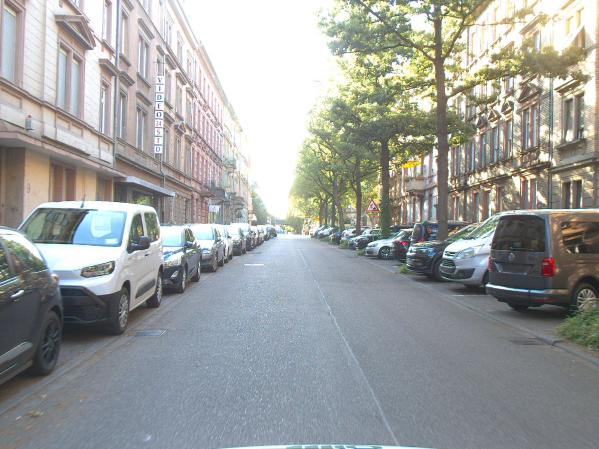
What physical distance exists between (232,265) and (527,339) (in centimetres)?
1544

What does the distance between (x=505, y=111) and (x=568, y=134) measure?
7.71 m

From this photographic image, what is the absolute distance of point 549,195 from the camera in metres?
28.1

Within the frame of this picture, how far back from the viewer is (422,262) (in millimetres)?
17617

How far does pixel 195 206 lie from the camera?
165 ft

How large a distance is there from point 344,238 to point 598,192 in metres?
25.0

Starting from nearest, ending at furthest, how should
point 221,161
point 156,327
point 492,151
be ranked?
point 156,327
point 492,151
point 221,161

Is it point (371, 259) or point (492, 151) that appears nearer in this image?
point (371, 259)

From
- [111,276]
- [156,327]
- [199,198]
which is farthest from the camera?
[199,198]

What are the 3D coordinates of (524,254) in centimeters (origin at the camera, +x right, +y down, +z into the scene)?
(399, 50, 1072)

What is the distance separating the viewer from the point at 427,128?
28496 millimetres

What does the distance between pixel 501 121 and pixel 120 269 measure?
31037 millimetres

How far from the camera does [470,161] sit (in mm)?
41130

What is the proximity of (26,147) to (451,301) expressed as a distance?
41.8ft

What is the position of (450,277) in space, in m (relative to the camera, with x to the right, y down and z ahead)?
(3.77, 1.26, 15.07)

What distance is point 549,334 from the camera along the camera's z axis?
885 cm

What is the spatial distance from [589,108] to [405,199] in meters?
38.0

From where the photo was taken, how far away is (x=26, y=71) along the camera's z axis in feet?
57.6

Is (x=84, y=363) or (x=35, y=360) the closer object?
(x=35, y=360)

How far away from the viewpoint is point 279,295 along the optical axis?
43.2ft

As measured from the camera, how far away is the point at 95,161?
71.9ft

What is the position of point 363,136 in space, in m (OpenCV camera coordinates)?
(3.27, -4.30, 30.72)

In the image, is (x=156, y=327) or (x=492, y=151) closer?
(x=156, y=327)
